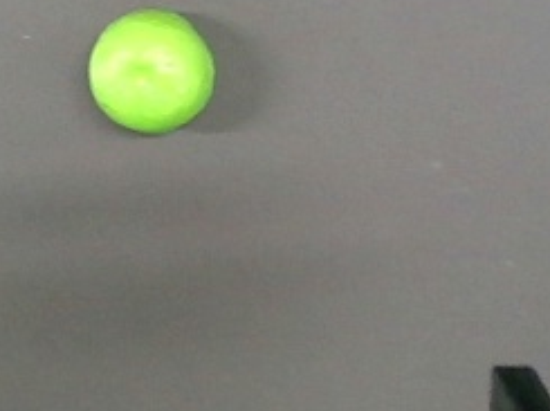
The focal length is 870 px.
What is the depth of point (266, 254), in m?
0.61
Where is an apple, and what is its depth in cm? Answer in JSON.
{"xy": [151, 72], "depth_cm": 52.3}
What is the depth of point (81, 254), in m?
0.62
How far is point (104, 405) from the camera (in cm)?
63.8
